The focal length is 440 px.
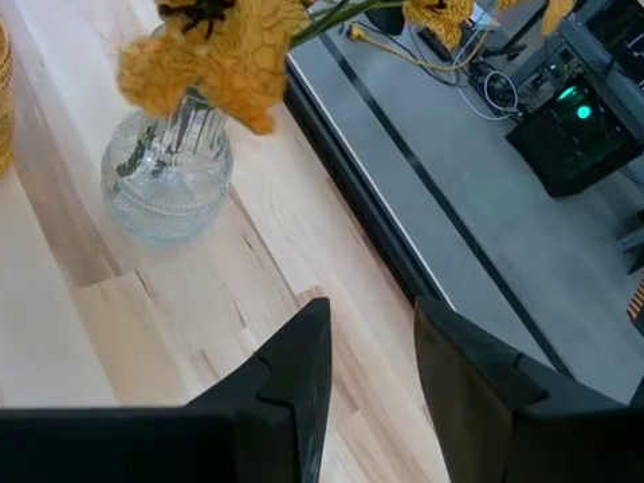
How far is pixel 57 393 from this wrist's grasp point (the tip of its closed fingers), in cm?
19.9

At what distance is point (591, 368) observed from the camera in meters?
1.823

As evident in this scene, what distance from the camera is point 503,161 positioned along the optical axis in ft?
7.728

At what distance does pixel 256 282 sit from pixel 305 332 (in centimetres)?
23.3

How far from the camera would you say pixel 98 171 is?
296mm

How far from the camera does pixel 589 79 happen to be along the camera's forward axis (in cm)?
218.5

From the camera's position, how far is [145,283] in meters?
0.274

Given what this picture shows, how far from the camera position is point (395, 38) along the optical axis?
8.289 feet

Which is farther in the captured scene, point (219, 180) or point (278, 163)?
point (278, 163)

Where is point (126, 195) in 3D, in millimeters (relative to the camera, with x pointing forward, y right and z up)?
(249, -111, 26)

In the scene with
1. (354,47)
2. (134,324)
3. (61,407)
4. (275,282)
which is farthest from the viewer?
(354,47)

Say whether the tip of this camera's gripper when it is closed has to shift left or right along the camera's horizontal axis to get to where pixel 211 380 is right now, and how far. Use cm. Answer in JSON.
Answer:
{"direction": "left", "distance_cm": 8.0}

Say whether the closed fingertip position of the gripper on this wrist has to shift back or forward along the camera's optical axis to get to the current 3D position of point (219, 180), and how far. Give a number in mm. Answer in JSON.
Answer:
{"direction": "forward", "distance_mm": 155}

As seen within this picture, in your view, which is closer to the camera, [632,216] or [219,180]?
[219,180]

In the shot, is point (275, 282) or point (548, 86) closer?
point (275, 282)

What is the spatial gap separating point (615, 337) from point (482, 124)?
130.8cm

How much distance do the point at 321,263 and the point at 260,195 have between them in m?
0.073

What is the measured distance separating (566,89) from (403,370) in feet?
8.061

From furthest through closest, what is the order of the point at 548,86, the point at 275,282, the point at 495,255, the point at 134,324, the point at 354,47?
the point at 548,86, the point at 354,47, the point at 495,255, the point at 275,282, the point at 134,324

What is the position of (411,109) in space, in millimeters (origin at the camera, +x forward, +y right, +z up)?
(2221, 460, 680)

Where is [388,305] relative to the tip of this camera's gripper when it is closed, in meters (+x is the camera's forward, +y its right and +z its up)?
(0.248, 0.042, -0.033)

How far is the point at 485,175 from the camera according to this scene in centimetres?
220.8

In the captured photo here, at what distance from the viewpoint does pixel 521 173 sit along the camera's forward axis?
237.8cm

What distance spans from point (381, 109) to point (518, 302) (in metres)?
1.096

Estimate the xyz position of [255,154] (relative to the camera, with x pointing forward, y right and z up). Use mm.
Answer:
(370, -56, 73)

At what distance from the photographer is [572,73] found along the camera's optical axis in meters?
2.369

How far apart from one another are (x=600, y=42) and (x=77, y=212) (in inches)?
111.63
